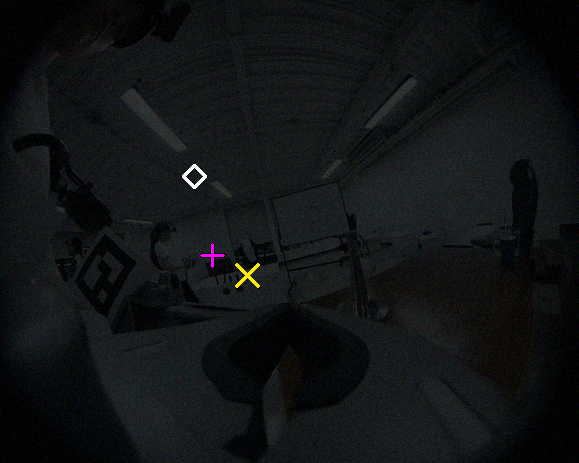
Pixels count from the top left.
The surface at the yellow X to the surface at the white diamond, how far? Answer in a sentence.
The estimated distance from the surface at the white diamond to the surface at the yellow X is 2.53 m.

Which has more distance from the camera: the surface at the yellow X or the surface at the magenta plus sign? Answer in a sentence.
Comparing the surface at the yellow X and the surface at the magenta plus sign, the more distant object is the surface at the magenta plus sign.

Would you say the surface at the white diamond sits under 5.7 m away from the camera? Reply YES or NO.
YES

